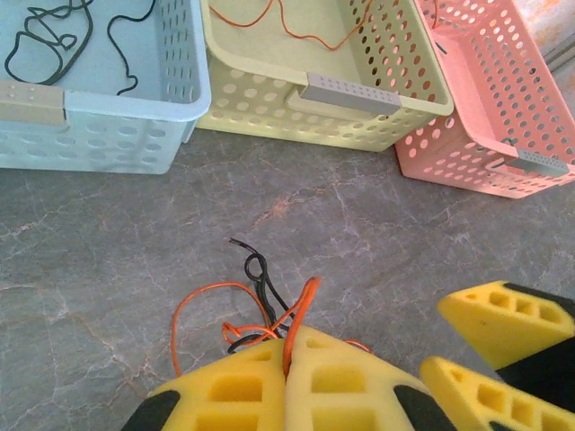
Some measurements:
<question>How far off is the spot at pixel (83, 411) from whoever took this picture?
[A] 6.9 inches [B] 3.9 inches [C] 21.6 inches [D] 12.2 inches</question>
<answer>A</answer>
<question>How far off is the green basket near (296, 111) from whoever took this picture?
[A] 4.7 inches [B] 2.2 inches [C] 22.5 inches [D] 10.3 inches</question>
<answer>D</answer>
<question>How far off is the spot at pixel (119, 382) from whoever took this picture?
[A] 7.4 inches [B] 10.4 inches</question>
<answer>A</answer>
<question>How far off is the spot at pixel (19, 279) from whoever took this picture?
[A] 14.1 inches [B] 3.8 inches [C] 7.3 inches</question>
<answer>C</answer>
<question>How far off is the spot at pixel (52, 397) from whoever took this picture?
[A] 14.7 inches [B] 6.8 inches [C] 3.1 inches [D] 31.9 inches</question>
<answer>B</answer>
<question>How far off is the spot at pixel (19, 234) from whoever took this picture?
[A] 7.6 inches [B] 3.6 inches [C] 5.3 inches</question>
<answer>A</answer>
